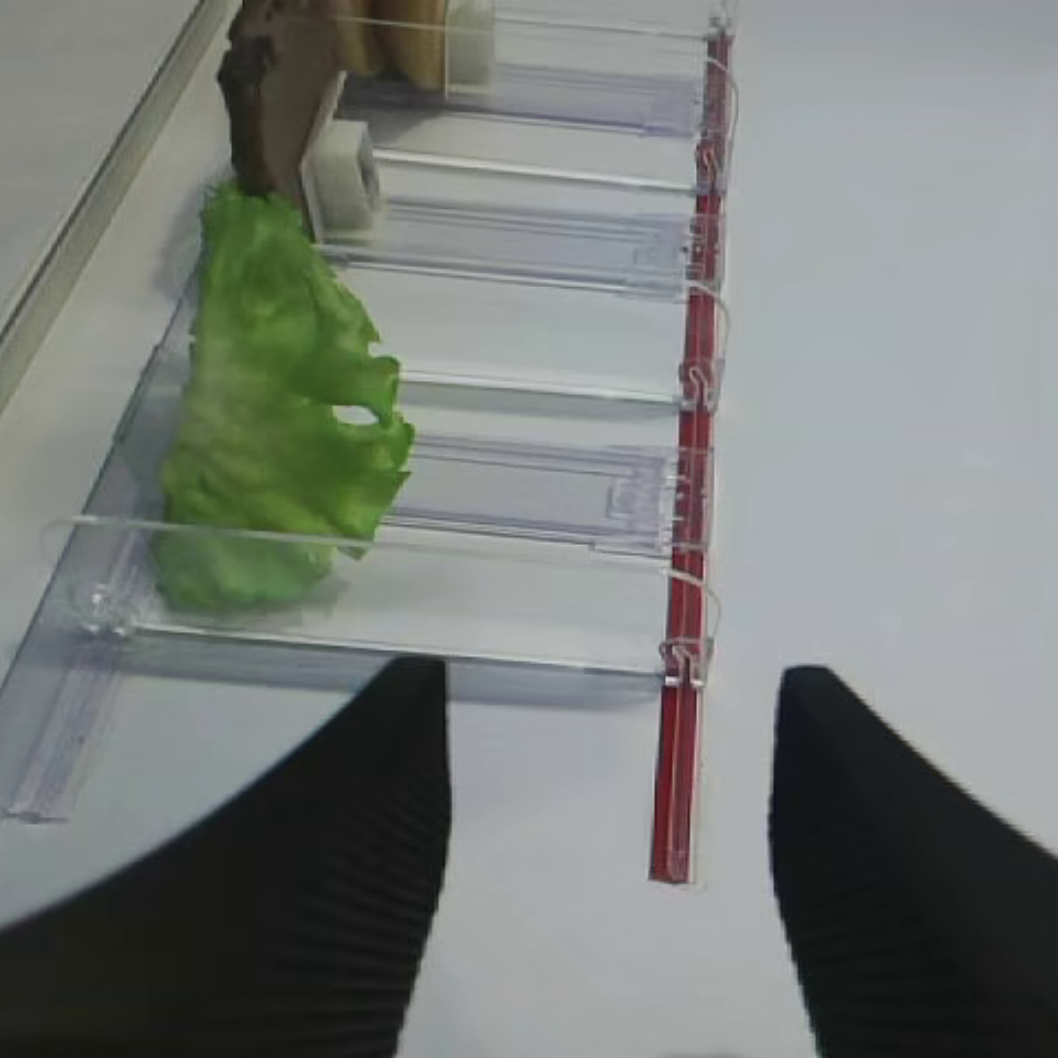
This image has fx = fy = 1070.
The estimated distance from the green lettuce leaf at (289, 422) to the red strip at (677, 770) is 141 millimetres.
